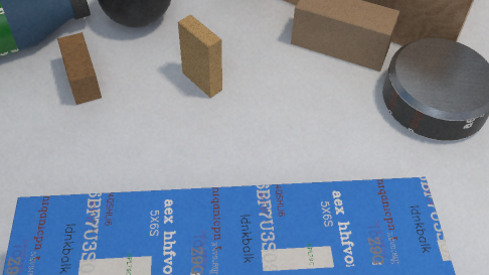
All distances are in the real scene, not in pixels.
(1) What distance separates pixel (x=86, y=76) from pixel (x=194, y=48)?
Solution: roughly 9 cm
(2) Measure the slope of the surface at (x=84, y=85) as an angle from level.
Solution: roughly 90 degrees
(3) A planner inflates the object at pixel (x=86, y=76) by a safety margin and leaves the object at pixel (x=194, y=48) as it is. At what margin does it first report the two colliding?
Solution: roughly 7 cm
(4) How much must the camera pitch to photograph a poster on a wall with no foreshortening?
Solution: roughly 55 degrees
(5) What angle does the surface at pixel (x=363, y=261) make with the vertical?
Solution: roughly 90 degrees
